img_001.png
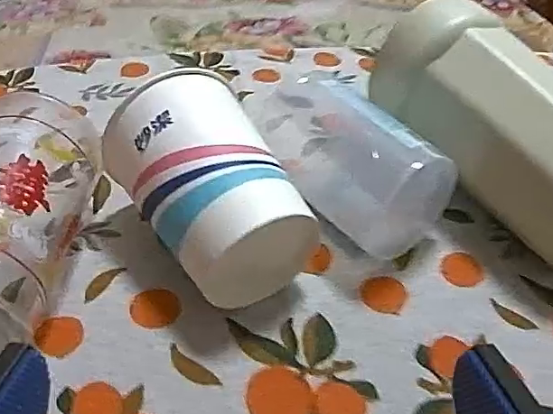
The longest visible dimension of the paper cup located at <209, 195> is 10 centimeters.
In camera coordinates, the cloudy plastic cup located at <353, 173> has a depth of 23 centimeters.
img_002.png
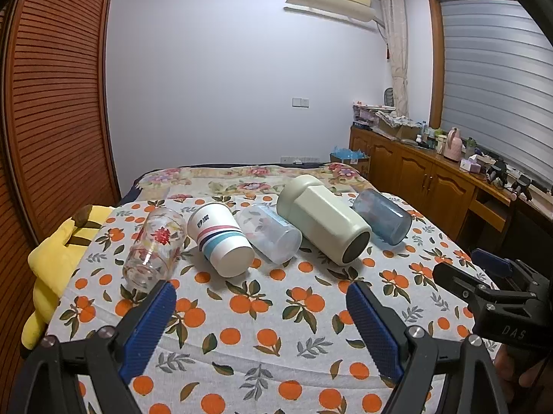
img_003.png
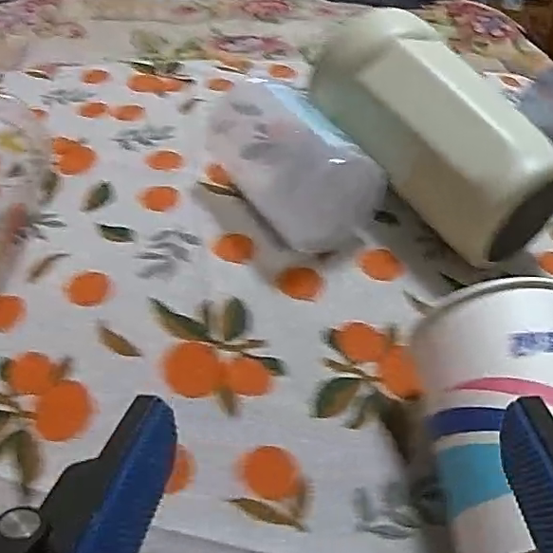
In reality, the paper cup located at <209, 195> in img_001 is 6 centimeters wide.
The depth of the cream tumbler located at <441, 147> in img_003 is 26 centimeters.
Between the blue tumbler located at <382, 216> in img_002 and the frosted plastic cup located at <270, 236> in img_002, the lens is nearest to the frosted plastic cup.
